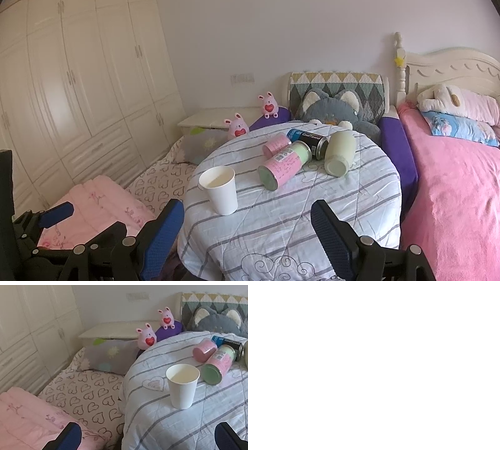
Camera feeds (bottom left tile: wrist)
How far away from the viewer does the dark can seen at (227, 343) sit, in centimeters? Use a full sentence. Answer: The dark can seen at (227, 343) sits 48.1 cm from the camera.
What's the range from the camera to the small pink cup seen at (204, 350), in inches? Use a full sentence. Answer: Relative to the camera, the small pink cup seen at (204, 350) sits at a depth of 19.0 in.
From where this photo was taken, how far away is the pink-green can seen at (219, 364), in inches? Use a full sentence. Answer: Seen from the camera, the pink-green can seen at (219, 364) lies at a depth of 15.5 in.
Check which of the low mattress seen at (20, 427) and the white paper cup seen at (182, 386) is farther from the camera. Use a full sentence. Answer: In terms of distance to the camera, between the low mattress seen at (20, 427) and the white paper cup seen at (182, 386) the larger belongs to the low mattress.
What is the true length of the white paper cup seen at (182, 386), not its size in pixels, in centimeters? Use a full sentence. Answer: At full length, the white paper cup seen at (182, 386) measures close to 10.3 cm.
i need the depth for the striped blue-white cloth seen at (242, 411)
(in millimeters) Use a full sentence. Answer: In this image, the depth of the striped blue-white cloth seen at (242, 411) is roughly 325 mm.
